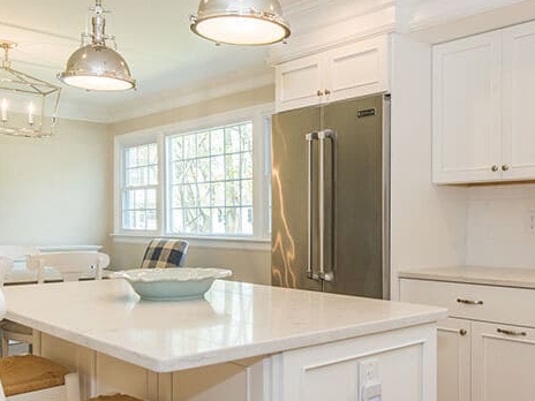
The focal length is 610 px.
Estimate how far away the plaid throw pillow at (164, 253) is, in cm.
431.2
